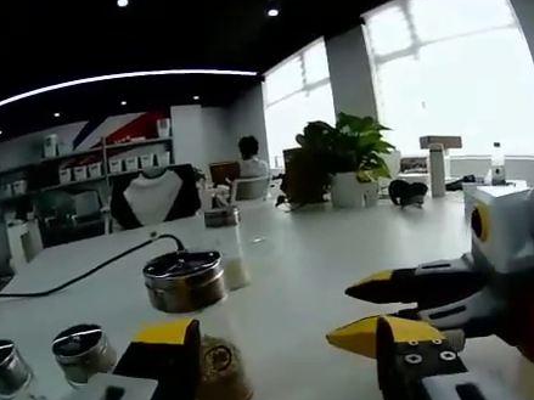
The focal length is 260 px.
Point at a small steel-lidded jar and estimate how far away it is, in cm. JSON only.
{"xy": [96, 356], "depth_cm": 9.9}
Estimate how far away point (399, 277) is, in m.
0.21
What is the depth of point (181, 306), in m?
0.13
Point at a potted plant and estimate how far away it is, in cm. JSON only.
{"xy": [339, 156], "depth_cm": 91.9}
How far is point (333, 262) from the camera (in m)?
0.44
